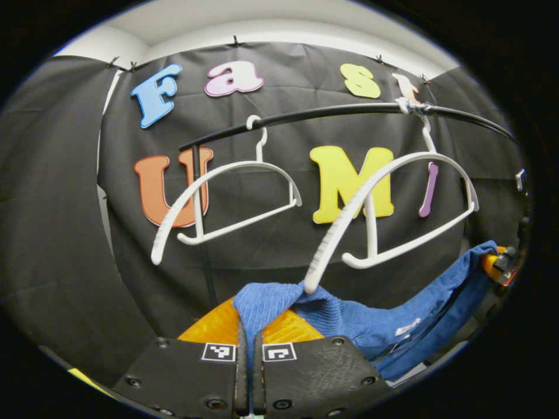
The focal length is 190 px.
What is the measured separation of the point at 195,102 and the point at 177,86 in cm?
13.2

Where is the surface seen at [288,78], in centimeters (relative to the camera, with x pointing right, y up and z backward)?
(5.6, 53.4, -51.6)

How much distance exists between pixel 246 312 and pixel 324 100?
0.694 metres

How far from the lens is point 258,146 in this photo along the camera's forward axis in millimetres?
284

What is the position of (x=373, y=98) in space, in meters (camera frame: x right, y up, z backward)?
(0.405, 0.503, -0.556)

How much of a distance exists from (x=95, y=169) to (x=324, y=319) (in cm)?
75.3

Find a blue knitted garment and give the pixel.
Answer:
(357, 323)

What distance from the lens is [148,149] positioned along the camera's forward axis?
1.578 ft

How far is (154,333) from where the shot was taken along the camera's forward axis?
0.521 m

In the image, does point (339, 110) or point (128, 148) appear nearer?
point (339, 110)

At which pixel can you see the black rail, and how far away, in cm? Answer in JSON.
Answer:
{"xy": [334, 112], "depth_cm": 19.8}

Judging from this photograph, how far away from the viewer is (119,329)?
34.9 centimetres

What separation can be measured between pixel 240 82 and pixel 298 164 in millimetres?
392

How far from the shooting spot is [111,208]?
0.467 meters

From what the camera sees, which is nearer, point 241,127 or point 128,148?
point 241,127

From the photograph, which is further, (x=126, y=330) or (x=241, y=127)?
(x=126, y=330)

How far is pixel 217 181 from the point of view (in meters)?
0.524

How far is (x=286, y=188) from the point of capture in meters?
0.551

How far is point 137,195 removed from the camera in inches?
19.20
